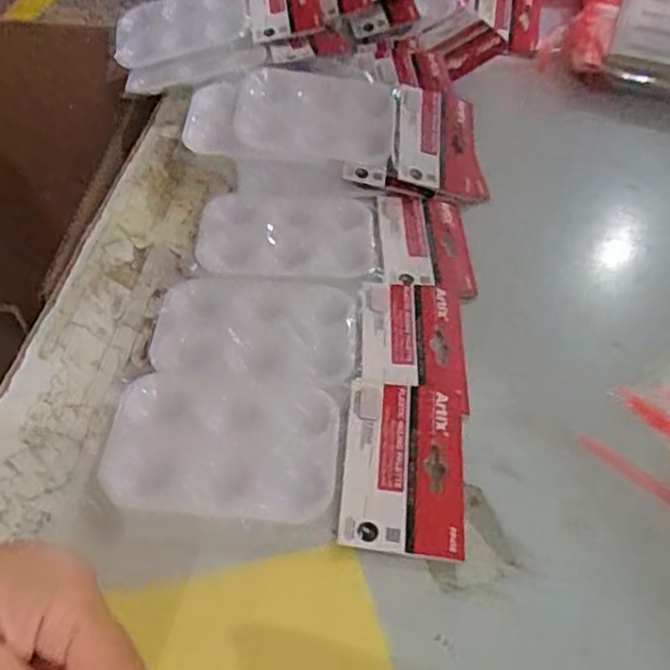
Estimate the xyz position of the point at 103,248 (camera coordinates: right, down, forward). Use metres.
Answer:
(-0.166, -0.062, 0.496)

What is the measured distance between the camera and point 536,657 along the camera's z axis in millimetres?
326

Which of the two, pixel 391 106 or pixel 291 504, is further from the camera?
pixel 391 106

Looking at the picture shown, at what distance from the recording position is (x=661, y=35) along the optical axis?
0.66 meters

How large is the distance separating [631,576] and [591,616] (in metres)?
0.03

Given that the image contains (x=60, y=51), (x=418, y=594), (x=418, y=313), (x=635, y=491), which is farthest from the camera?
(x=60, y=51)

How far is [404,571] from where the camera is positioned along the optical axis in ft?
1.14

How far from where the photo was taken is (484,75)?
0.65 meters

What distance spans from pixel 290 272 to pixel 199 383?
0.361ft

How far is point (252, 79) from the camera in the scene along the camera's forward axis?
55.1 cm

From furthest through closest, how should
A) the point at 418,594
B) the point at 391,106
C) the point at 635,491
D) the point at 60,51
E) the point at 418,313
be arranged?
1. the point at 60,51
2. the point at 391,106
3. the point at 418,313
4. the point at 635,491
5. the point at 418,594

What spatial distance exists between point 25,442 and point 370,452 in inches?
7.62

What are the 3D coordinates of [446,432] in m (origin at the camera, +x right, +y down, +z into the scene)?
(0.062, 0.055, 0.396)

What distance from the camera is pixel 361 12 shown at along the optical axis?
641 millimetres

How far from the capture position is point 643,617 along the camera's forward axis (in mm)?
337

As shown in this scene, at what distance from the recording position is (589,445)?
1.313 ft

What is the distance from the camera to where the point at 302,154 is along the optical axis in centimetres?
53.6

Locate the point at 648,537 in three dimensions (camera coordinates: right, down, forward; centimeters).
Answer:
(15.9, 10.3, 36.4)

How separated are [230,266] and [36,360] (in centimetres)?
13.9

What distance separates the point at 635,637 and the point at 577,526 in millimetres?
58

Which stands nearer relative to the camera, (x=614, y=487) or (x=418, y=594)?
(x=418, y=594)

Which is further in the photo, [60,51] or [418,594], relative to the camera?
[60,51]

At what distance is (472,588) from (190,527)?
0.469ft
